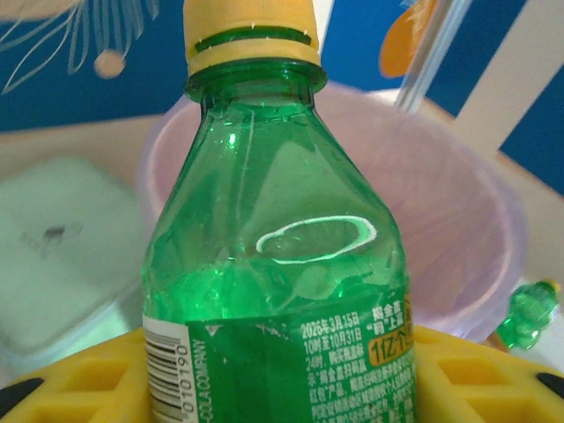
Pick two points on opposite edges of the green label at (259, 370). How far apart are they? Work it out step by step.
True span ≈ 4.8 cm
Edges: (150, 381), (413, 355)
Span in the image = sqrt((413 - 150)^2 + (381 - 355)^2) = 264 px
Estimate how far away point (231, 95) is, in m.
0.074
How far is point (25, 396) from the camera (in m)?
0.059
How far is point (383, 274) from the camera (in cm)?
6.1
